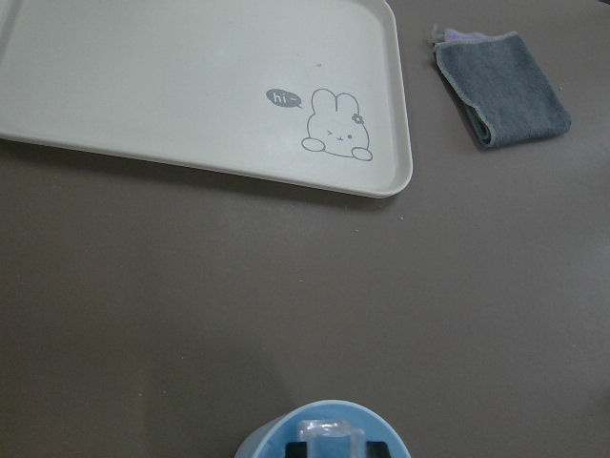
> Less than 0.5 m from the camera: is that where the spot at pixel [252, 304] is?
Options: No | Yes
Yes
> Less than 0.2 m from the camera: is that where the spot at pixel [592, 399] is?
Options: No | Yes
No
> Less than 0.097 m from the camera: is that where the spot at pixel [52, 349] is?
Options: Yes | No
No
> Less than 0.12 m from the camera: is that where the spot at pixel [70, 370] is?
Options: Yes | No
No
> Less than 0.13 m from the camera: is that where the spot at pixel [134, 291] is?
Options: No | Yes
No
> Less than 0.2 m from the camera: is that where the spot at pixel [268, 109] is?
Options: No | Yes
No
